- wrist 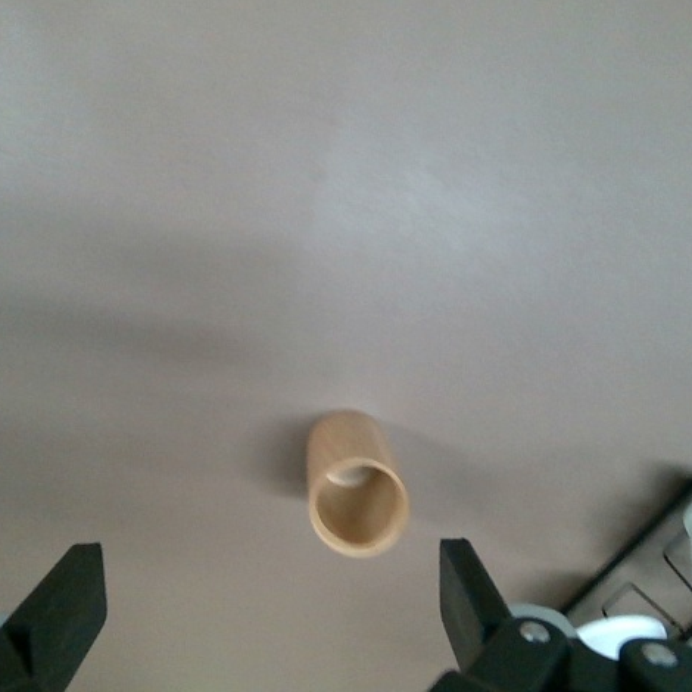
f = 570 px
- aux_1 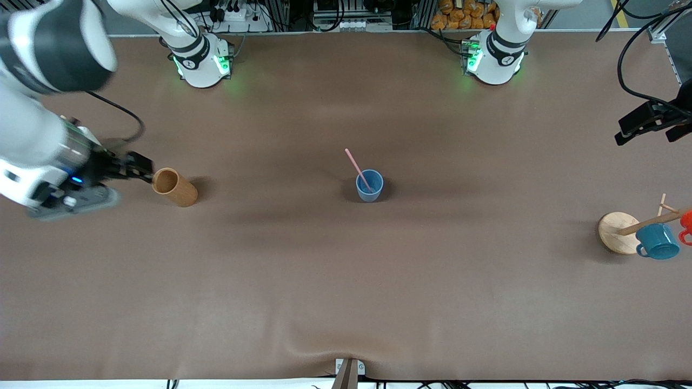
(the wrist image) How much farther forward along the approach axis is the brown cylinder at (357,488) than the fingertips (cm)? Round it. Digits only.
37
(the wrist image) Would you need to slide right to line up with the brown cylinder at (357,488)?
yep
